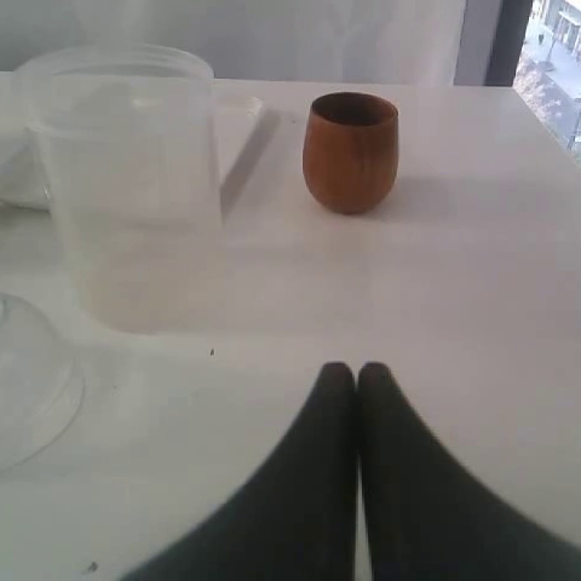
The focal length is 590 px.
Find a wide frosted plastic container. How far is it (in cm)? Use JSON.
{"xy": [120, 115], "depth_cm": 29.8}
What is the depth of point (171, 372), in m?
0.334
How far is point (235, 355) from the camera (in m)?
0.347
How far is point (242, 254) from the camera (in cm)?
42.7
